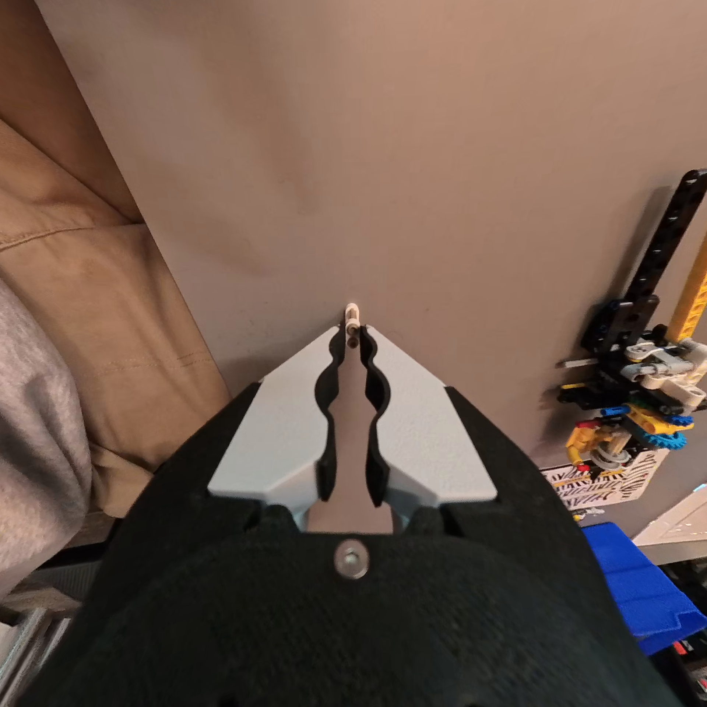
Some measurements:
- Does the spot at pixel 218,438 or the spot at pixel 63,53 sit farther from the camera? Reply in plain English.
- It would be the spot at pixel 63,53.
- please estimate depth for the spot at pixel 435,102
In millimetres, please. Reply in plain English.
- I'd estimate 122mm.
- Distance of the spot at pixel 647,570 from the lens? In millimetres, please. Reply in plain English.
- It's about 331mm away.
- What distance separates the spot at pixel 435,102 from the spot at pixel 503,475? In millimetres, please. Reply in plain English.
- Approximately 142mm.
- Need depth of the spot at pixel 20,662 from the camera. In millimetres, please. Reply in plain English.
- Estimated at 1821mm.
- Pick the farther one: the spot at pixel 503,475 or the spot at pixel 146,127. Reply in plain English.
- The spot at pixel 146,127 is the more distant one.
- Estimate how far the spot at pixel 146,127 lies from the spot at pixel 20,662 in the physical scene. In millimetres, please. Reply in plain English.
- Around 3272mm, point to point.
